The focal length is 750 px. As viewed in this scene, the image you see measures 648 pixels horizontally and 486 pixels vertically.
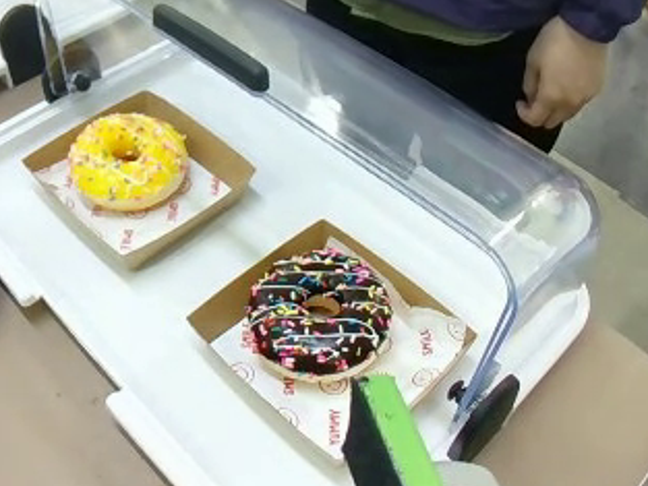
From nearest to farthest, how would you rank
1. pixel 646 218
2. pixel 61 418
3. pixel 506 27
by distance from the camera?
1. pixel 61 418
2. pixel 506 27
3. pixel 646 218

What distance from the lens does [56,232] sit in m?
0.550

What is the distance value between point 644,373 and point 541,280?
0.231 metres

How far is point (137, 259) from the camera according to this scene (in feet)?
1.726

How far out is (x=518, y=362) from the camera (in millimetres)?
481

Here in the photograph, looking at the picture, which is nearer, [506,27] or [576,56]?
[576,56]

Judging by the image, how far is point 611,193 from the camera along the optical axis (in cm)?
185.9

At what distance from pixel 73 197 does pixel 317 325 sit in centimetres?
22.8

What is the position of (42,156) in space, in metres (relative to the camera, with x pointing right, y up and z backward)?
(-0.230, 0.069, -0.581)

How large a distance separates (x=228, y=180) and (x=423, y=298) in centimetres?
18.2

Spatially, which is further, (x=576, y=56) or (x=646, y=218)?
(x=646, y=218)

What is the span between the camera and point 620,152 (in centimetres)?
196.2

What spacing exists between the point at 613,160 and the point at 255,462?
1.742 metres

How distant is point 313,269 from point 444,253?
0.112 metres

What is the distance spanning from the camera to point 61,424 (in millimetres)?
457

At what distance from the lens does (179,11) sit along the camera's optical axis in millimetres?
428

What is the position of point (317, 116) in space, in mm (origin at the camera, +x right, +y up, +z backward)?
(-3, 64, -380)

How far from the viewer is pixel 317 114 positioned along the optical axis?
0.381 metres

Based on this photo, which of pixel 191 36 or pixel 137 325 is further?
pixel 137 325

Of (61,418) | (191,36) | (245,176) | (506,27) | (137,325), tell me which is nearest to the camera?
(191,36)

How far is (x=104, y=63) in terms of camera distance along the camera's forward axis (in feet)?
2.169

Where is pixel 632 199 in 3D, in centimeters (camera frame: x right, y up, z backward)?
(80.3, 9.4, -183.6)

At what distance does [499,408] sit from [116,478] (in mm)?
235
